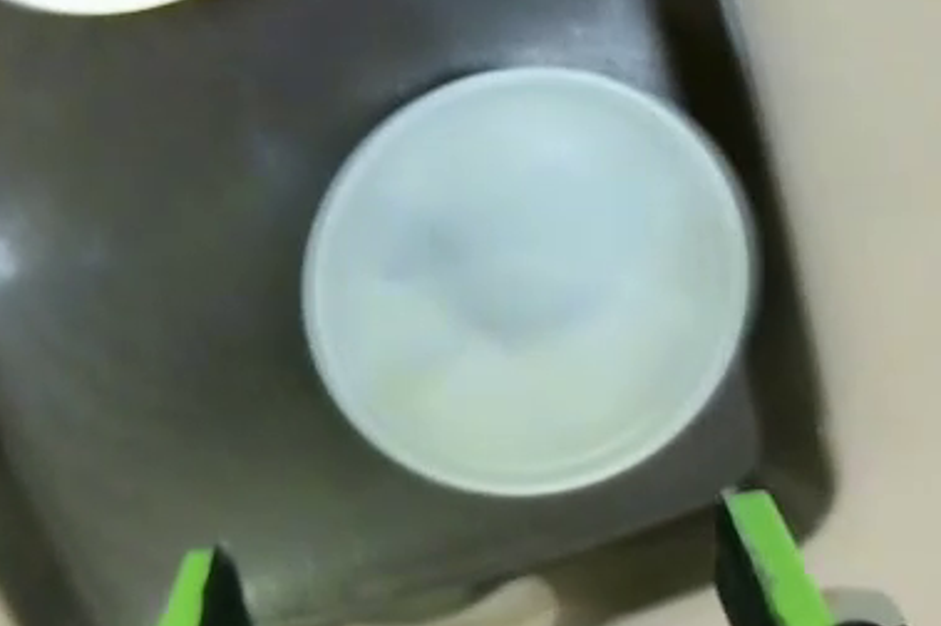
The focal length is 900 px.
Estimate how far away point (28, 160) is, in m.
0.261
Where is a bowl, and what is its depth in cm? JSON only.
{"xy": [532, 262], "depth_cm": 27.3}
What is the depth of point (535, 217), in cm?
27.2
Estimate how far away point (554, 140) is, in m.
0.267
